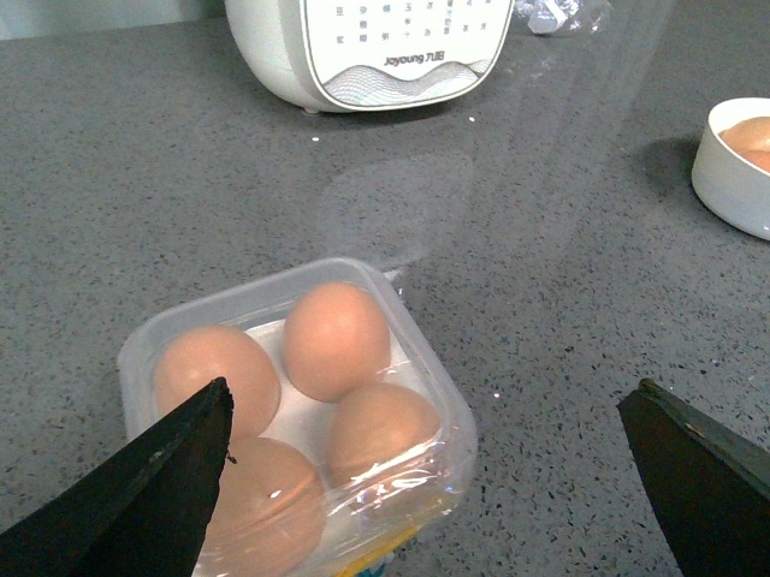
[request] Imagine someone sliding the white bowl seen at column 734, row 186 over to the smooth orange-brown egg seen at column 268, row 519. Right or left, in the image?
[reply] Left
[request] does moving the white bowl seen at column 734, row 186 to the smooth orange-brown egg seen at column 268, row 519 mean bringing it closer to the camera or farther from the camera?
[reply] Closer
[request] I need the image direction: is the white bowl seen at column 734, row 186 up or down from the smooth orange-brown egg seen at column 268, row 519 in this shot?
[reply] Up
